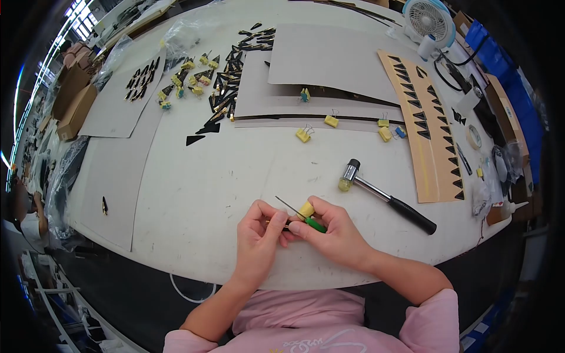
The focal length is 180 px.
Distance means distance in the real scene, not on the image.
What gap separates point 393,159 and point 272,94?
30.1cm

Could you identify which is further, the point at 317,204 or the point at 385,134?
the point at 385,134

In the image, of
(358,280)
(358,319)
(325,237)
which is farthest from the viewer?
(358,319)

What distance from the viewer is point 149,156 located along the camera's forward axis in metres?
0.361

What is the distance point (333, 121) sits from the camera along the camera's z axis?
34.0 centimetres

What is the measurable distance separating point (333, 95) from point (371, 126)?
108mm

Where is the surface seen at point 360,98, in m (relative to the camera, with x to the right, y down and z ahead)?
(0.183, -0.176, 0.345)

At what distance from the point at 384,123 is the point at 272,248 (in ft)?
1.122

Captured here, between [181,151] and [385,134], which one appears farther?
[181,151]

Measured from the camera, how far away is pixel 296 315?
28.9 cm

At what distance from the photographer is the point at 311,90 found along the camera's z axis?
35.4 centimetres

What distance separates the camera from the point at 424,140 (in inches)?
12.43

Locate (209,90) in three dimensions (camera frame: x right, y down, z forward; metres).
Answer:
(-0.175, -0.223, 0.403)

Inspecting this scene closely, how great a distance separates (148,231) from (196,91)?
34.8 centimetres

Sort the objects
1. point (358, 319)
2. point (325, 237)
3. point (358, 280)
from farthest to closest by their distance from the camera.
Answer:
point (358, 319) > point (358, 280) > point (325, 237)

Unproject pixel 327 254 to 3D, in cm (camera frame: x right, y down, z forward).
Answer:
(6.5, 9.9, 21.3)

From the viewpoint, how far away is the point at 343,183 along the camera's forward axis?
11.55 inches

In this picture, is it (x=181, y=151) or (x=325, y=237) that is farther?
(x=181, y=151)

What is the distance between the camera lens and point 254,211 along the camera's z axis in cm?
25.1

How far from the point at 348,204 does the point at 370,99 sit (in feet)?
0.788

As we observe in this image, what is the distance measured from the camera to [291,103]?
35.4cm

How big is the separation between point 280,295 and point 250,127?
0.376 m

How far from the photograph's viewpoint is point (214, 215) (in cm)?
31.2
